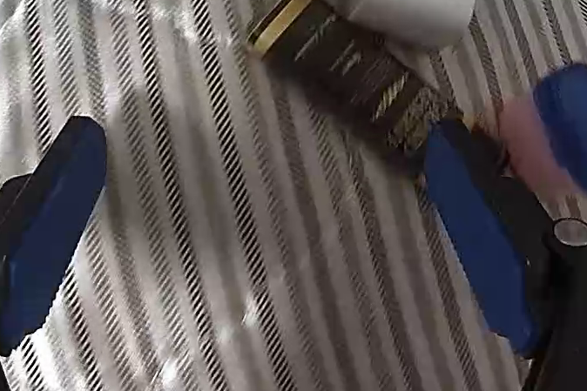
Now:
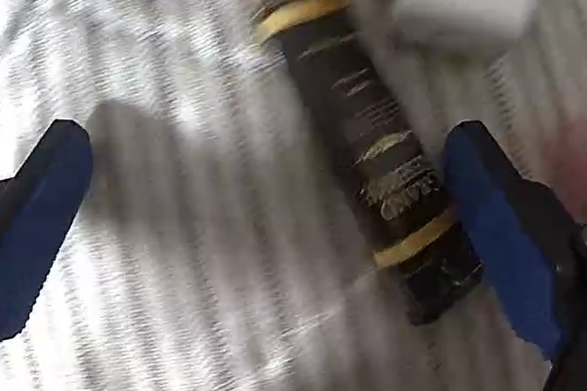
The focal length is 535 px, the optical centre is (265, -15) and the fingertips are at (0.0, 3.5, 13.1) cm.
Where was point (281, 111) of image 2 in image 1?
[256, 85]
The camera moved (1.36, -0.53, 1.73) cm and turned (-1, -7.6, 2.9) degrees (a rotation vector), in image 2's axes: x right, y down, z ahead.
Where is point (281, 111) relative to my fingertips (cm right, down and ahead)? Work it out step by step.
Match in image 1: (256, 85)
Lens distortion: small
Without the rotation = (256, 85) rotated by (1, 7.6, -2.9) degrees = (332, 75)
Parallax in x = 332 - 281 = 51 px
Pixels from centre = 332 - 265 = 67 px
Depth = (focal length * move right - pixels from centre * move ahead) / parallax = (535 * 1.36 - 67 * 1.73) / 51 = (727.6 - 115.91) / 51 = 611.69 / 51 = 12.0 cm
Right of the camera = (x - centre x) * depth / focal length = (281 - 265) * 12.0 / 535 = 0.4 cm
Down from the camera = (y - centre y) * depth / focal length = (111 - (-15)) * 12.0 / 535 = 2.8 cm
From the fingertips = (right, down, depth) - fingertips = (0.4, 2.8, 12.0) - (0.0, 3.5, 13.1) = (0.4, -0.7, -1.1) cm
Between the fingers? yes
